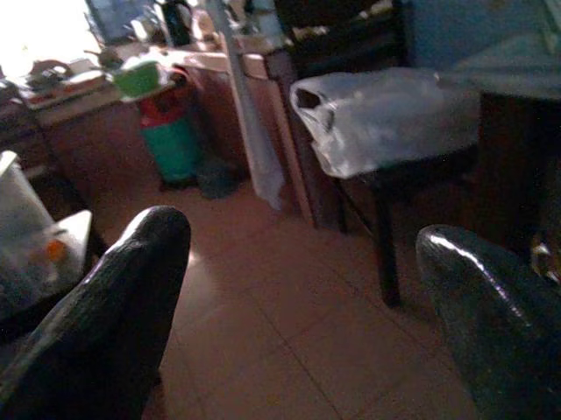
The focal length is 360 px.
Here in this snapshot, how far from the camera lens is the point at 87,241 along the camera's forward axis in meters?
0.940

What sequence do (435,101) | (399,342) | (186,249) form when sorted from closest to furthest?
(186,249) < (435,101) < (399,342)

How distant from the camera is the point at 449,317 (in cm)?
8.6

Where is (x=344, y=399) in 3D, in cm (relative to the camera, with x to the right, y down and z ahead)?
(14.7, 45.9, 85.4)

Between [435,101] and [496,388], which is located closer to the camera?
[496,388]

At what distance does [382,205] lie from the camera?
84.3cm

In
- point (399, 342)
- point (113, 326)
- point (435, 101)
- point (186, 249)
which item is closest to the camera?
point (113, 326)

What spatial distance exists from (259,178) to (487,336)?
130.1cm

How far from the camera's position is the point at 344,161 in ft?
2.739

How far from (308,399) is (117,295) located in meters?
0.931

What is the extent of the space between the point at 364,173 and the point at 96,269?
81.8cm

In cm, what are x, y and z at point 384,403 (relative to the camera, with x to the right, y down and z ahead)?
(23.5, 45.7, 83.0)

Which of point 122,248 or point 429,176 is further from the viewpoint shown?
point 429,176

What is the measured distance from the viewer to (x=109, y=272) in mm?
68

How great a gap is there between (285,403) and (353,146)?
0.646m

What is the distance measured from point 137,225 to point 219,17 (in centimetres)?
115.4

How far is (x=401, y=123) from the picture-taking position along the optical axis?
802 millimetres

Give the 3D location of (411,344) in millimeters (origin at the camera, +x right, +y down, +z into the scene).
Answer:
(330, 351, 920)

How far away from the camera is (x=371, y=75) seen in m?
0.945

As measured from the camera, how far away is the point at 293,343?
1006 mm

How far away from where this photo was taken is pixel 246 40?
1.081 meters

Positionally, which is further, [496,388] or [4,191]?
[4,191]

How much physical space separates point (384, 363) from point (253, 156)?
80.5cm
